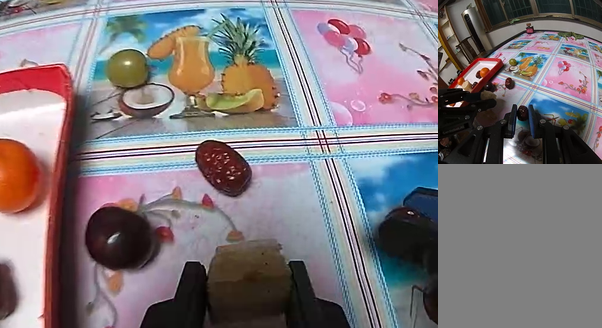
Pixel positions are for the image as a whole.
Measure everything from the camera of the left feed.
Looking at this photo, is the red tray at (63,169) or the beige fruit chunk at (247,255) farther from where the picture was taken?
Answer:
red tray
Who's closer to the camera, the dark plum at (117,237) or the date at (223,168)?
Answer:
dark plum
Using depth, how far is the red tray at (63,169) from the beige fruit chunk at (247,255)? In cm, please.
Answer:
9.7
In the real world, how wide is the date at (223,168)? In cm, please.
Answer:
2.0
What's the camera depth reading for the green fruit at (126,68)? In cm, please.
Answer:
20.2
